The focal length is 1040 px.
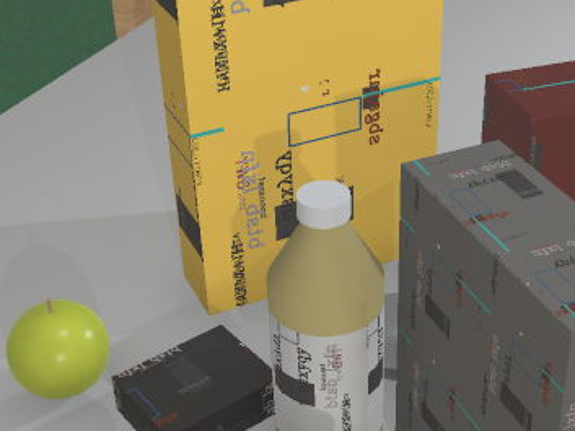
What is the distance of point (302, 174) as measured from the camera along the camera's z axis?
743 mm

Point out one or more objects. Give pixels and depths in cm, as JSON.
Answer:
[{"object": "box", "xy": [530, 381], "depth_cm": 46.1}]

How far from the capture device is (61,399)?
2.305 feet

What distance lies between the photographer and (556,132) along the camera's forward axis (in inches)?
24.10

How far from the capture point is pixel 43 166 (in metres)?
0.974

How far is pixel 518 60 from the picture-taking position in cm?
113.1

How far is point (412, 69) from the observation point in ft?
2.421

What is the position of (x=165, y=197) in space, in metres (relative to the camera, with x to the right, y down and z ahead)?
(-0.108, -0.016, 0.918)

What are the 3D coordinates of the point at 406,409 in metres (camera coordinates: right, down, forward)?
(0.071, 0.115, 0.614)

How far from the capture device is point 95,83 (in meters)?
1.124

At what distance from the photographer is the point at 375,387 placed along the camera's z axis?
61.8 cm
